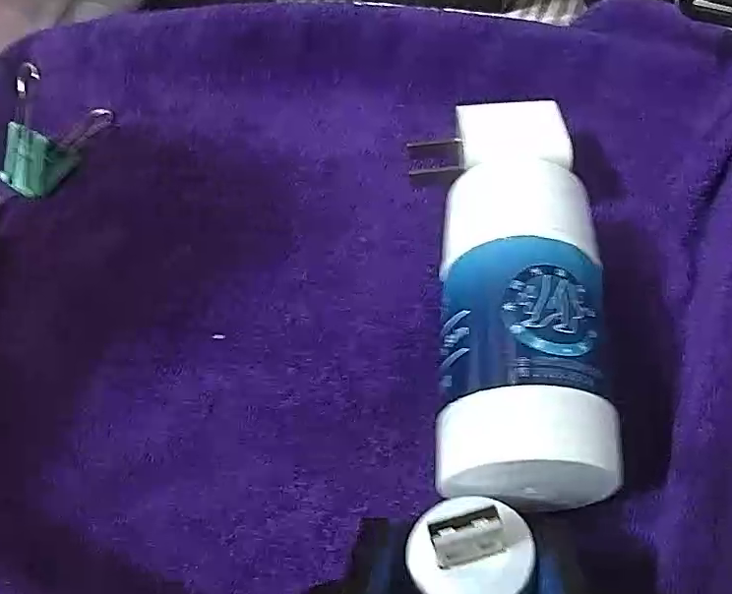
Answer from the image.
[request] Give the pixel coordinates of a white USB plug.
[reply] (468, 561)
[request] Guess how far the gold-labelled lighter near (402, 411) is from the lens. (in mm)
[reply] I don't see any gold-labelled lighter in this image.
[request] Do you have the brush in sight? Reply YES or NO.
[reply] NO
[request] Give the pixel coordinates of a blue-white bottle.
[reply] (530, 325)
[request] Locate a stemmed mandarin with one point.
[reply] The camera can't see the stemmed mandarin from here.
